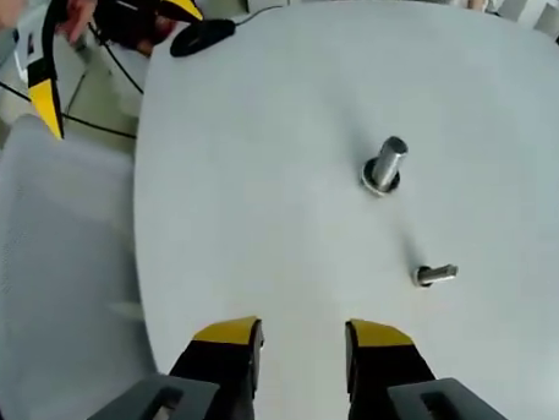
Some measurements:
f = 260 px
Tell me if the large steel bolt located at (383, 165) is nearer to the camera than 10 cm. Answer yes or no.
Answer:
No
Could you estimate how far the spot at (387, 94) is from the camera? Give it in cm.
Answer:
26.8
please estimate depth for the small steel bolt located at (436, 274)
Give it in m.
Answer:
0.160
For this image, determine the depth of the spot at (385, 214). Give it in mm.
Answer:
222
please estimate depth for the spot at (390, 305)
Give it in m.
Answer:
0.195
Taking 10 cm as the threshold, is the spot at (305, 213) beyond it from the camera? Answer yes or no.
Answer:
Yes
